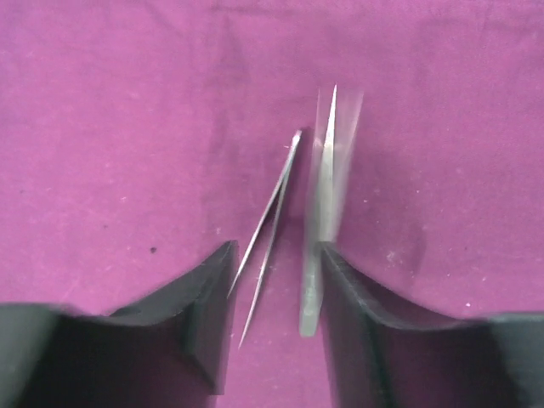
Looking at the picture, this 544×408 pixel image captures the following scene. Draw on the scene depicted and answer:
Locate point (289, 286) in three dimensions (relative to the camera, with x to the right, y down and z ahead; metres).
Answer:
(0.006, 0.041, 0.180)

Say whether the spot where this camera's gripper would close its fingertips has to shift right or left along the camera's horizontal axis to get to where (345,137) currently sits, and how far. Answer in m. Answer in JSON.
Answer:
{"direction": "right", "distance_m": 0.031}

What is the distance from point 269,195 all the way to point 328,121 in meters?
0.045

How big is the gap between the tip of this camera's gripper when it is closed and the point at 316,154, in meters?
0.047

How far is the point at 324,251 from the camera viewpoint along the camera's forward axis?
128 millimetres

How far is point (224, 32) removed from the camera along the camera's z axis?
5.70 inches

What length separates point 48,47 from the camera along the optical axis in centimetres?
16.4

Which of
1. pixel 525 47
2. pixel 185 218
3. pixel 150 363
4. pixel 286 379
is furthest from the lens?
pixel 286 379

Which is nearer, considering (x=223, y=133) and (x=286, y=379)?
(x=223, y=133)

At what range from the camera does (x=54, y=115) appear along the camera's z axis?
0.175 metres

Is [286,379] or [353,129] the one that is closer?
[353,129]

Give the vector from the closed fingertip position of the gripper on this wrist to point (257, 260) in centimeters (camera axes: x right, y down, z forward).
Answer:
(-1.0, 0.9, 2.9)

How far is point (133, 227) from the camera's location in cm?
18.8

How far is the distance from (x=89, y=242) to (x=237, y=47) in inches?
5.59

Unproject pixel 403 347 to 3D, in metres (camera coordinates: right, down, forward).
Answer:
(0.018, 0.020, 0.048)

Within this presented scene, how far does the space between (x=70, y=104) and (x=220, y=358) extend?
0.150m

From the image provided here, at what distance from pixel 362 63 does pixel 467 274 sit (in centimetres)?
10.8

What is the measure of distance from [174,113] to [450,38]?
0.124m

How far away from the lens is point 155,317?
0.066m

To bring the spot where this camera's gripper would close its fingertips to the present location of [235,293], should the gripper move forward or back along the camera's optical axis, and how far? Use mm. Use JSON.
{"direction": "forward", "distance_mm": 39}

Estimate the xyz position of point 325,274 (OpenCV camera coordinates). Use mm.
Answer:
(17, 23, 120)

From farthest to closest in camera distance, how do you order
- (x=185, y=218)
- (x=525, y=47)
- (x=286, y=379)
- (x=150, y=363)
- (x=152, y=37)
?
1. (x=286, y=379)
2. (x=185, y=218)
3. (x=152, y=37)
4. (x=525, y=47)
5. (x=150, y=363)

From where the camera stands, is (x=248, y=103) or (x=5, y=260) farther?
(x=5, y=260)

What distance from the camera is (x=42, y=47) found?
0.540 feet

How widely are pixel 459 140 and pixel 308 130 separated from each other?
6.4cm

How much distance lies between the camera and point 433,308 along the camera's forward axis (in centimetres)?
16.7

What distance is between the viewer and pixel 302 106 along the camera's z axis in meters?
0.148
